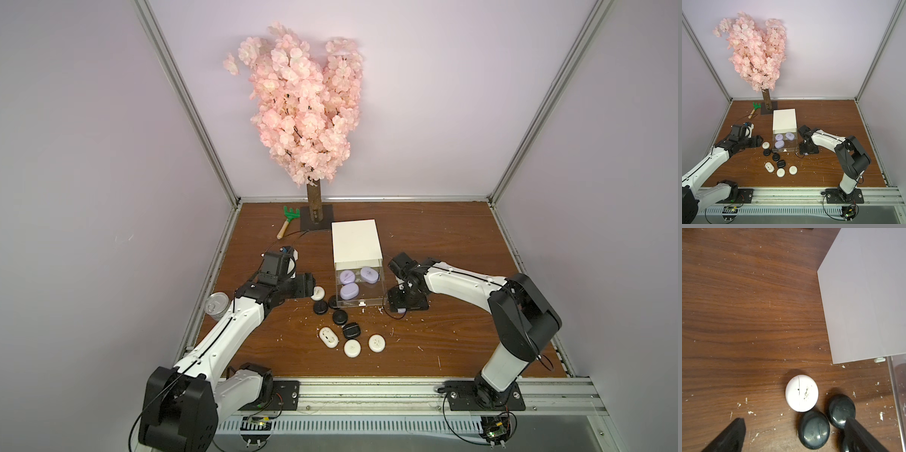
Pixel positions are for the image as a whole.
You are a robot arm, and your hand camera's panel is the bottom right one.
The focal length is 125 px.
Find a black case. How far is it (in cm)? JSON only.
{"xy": [814, 430], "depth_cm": 17.3}
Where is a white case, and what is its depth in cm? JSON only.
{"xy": [802, 395], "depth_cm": 17.7}
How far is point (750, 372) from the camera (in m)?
0.183
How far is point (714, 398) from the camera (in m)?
0.167
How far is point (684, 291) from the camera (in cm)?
17.6
